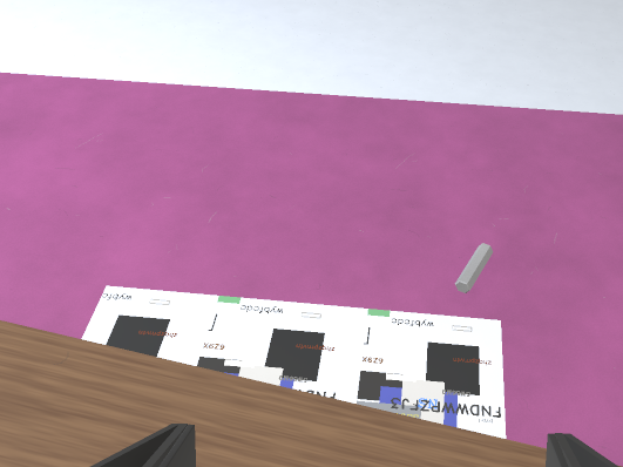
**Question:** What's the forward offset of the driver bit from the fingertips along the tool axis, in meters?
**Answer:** 0.27 m

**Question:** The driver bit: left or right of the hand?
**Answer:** right

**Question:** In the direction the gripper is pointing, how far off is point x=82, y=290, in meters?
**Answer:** 0.24 m

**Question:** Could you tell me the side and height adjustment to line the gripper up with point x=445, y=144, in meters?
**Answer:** right: 0.03 m / up: 0.04 m

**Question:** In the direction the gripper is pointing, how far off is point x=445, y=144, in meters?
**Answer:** 0.37 m

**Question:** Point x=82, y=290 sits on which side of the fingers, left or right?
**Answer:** left

